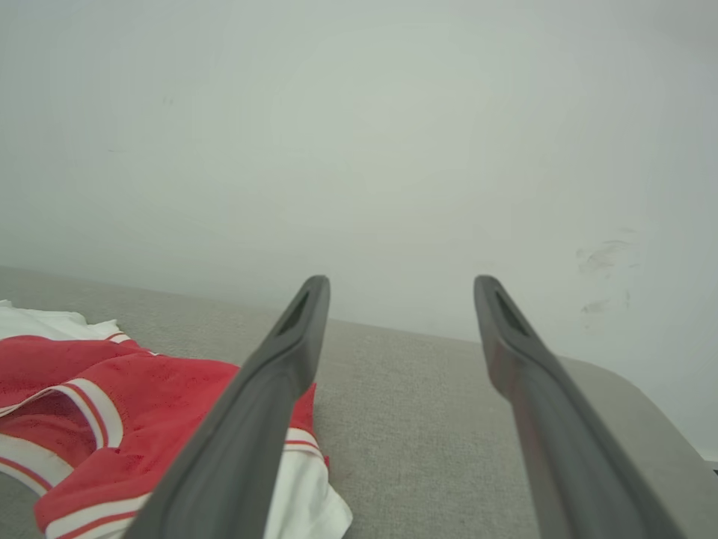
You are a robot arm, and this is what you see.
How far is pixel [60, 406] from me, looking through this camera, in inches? 11.2
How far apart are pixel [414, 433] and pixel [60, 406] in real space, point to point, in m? 0.273
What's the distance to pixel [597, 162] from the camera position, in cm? 52.7
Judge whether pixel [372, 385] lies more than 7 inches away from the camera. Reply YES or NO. YES
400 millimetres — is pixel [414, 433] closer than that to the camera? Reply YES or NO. YES
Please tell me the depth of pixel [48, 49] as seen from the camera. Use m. 0.599
